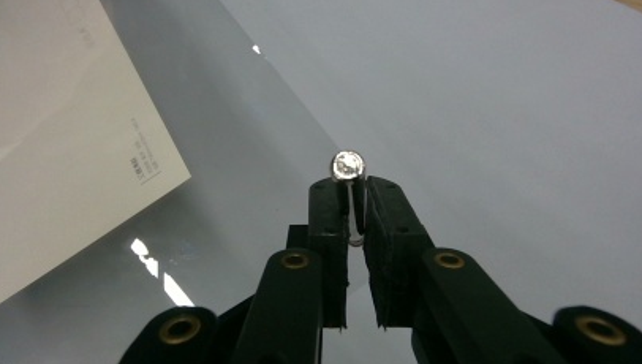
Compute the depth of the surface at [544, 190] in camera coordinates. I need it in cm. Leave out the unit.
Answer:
19.2
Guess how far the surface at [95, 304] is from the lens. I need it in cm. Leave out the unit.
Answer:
17.1
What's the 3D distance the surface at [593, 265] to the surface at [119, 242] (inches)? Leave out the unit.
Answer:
9.8
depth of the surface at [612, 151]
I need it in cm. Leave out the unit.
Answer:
20.3
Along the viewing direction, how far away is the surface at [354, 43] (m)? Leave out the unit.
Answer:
0.247
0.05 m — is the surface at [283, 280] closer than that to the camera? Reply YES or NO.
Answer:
NO
